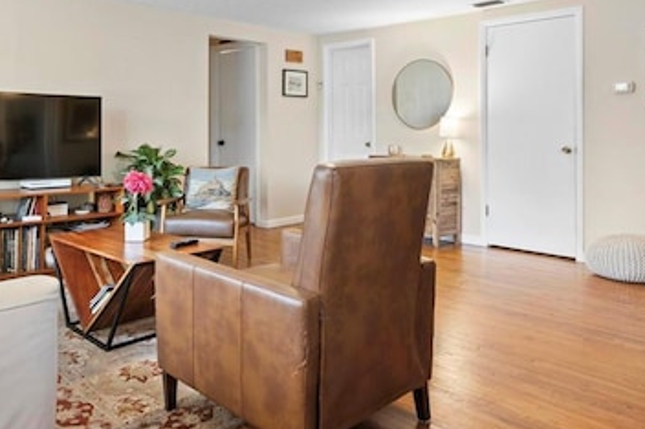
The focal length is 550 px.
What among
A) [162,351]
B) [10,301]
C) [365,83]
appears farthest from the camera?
[365,83]

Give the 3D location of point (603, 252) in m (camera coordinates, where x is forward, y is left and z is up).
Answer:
(4.37, -2.07, -0.25)

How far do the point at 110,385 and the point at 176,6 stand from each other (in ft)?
11.4

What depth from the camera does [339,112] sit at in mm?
6424

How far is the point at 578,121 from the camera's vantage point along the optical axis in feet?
15.6

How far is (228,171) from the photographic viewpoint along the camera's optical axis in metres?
4.65

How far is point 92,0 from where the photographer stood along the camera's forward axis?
171 inches

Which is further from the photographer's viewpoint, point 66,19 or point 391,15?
point 391,15

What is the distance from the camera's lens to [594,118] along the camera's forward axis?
468 centimetres

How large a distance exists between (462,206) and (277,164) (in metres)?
2.05

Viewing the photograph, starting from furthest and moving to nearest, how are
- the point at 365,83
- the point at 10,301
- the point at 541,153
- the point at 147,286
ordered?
the point at 365,83, the point at 541,153, the point at 147,286, the point at 10,301

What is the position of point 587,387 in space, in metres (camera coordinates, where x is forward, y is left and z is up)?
(2.58, -1.12, -0.72)

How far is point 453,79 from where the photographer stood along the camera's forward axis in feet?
17.8

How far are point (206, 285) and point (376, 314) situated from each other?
22.6 inches

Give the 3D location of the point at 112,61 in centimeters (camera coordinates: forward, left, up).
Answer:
(457, 183, 133)

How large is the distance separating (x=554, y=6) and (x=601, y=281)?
228 centimetres

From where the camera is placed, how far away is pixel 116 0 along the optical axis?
4.47m

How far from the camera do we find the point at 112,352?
2.76 meters

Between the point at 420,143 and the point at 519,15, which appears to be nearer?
the point at 519,15

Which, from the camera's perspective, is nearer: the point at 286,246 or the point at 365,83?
the point at 286,246

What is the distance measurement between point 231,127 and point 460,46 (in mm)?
2751

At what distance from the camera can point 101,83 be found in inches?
178

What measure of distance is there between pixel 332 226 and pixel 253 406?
637 millimetres
